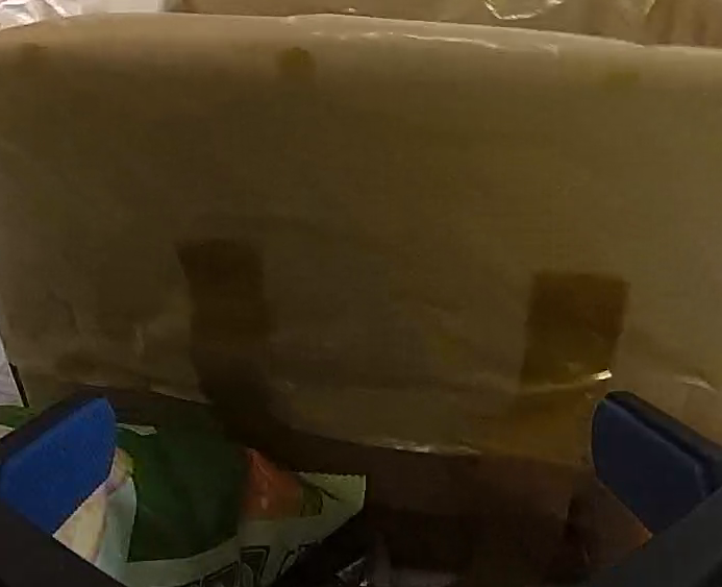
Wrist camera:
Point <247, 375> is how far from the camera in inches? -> 10.4
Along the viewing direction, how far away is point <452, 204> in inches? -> 8.4
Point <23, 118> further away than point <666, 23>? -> no
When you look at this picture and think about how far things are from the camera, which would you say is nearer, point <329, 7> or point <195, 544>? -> point <195, 544>
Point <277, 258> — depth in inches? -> 9.3
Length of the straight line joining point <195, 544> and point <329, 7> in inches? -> 11.1
